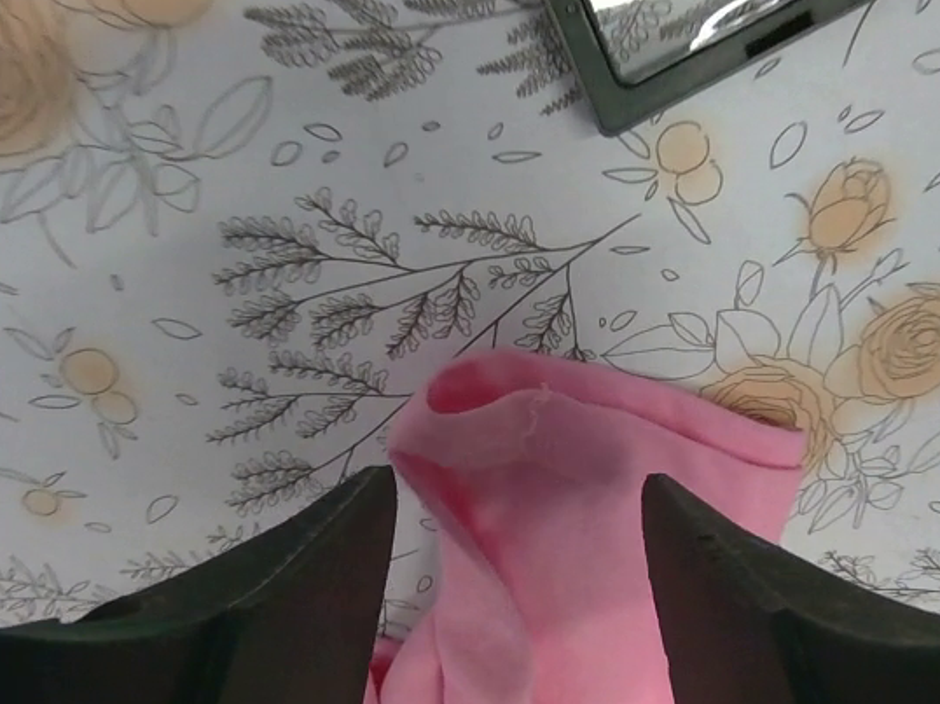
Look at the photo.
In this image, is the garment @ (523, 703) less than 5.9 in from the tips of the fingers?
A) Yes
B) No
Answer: A)
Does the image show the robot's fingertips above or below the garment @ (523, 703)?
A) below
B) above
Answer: B)
